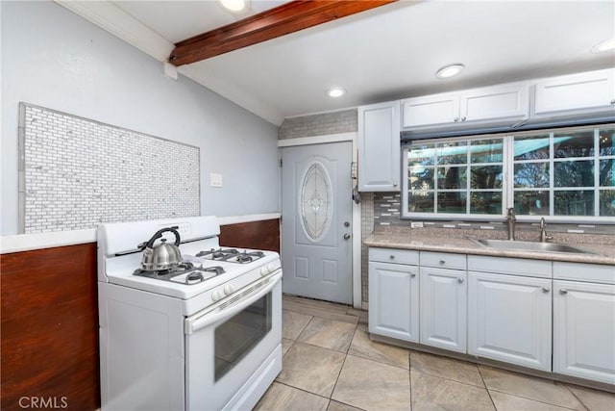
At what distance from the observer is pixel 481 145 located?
2344 millimetres

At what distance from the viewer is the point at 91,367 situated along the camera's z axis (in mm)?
1297

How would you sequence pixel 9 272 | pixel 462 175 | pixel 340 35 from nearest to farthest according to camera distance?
pixel 9 272
pixel 340 35
pixel 462 175

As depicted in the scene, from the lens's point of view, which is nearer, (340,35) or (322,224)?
(340,35)

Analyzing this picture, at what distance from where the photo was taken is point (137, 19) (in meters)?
1.42

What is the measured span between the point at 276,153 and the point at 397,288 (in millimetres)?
2135

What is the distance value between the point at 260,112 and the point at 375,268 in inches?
80.6

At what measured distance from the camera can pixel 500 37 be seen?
154 centimetres

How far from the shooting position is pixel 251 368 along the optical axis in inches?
54.5

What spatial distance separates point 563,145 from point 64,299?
3.77 meters

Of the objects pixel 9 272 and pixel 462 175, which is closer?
pixel 9 272

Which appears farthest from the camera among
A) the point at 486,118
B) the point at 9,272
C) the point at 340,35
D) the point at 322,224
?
the point at 322,224

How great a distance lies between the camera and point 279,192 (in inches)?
124

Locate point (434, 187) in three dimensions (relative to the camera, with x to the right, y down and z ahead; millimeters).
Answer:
(1358, -195, 2508)

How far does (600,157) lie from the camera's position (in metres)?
1.99

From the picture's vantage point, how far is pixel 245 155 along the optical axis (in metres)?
2.51

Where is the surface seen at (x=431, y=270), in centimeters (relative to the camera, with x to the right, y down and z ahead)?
(100, 53, 190)

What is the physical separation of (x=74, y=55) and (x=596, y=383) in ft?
12.2

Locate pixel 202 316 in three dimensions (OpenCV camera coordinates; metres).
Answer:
(-0.47, 0.50, 1.06)

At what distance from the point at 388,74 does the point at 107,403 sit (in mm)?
2944

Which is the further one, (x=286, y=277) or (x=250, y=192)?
(x=286, y=277)

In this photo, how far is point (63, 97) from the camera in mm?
1197

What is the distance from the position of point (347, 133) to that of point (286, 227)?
4.65 feet
